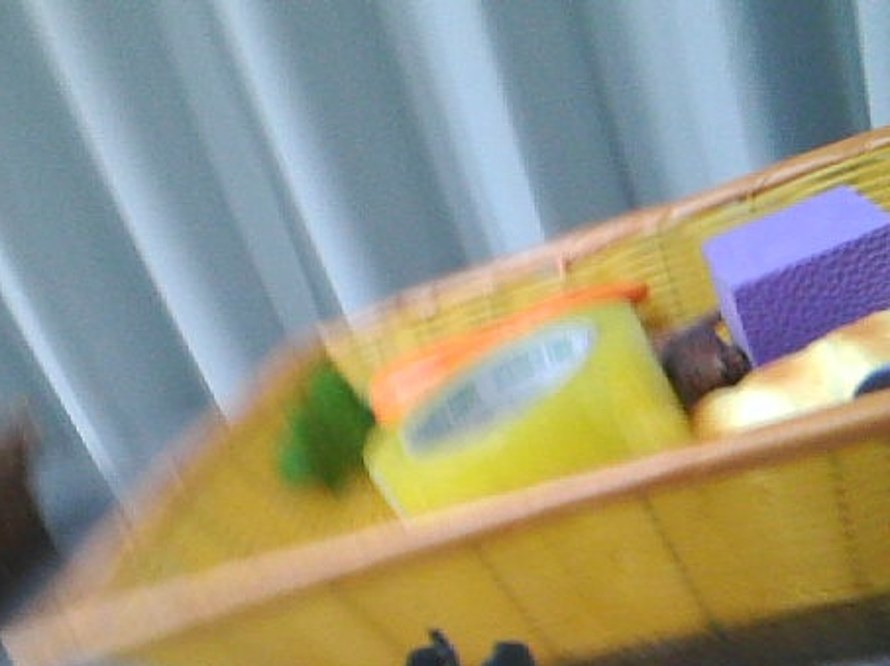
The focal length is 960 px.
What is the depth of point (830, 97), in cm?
64.5
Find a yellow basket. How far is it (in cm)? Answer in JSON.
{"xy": [256, 588], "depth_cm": 26.6}
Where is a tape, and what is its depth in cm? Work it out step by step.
Location: (570, 397)
Endpoints: (368, 463), (657, 366)
Apparent span = √((657 - 368)² + (463 - 366)²) = 305 px
True span ≈ 10.9 cm
Distance from the camera = focal length × true span / apparent span = 960 × 10.9 / 305 = 34.3 cm
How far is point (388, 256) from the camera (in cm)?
70.7
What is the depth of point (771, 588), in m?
0.254
